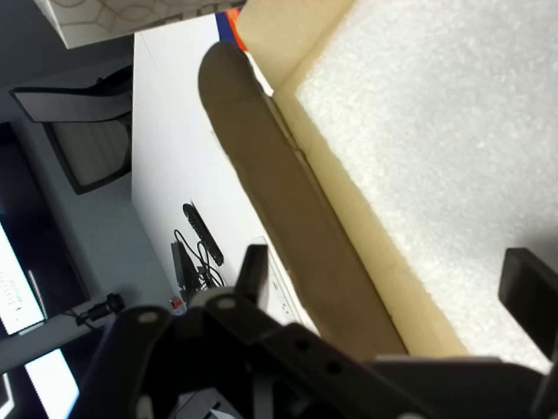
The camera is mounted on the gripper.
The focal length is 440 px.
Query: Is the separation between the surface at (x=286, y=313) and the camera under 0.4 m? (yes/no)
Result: no
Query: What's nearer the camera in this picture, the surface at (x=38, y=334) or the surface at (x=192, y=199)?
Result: surface at (x=192, y=199)
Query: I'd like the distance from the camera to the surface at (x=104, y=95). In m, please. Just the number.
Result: 2.03
